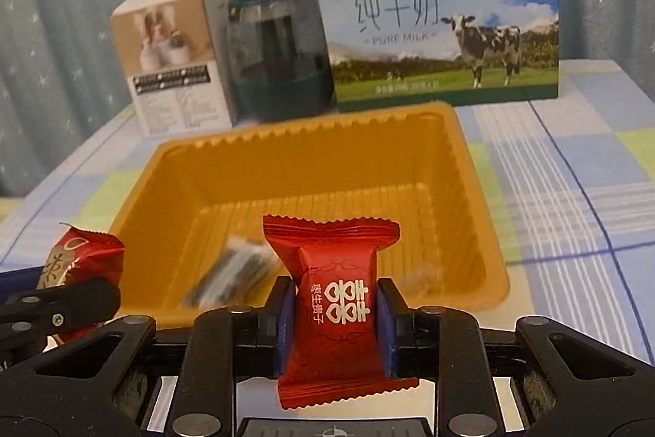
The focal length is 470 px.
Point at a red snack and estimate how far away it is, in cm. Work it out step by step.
Location: (329, 259)
Endpoints: (333, 222), (349, 398)
Span in the image = √((349 − 333)² + (398 − 222)²) = 177 px
True span ≈ 5.4 cm
Depth = focal length × true span ÷ span in the image = 470 × 5.4 ÷ 177 = 14.3 cm
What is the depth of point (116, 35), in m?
0.544
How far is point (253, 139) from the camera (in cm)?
41.2
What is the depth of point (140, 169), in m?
0.548
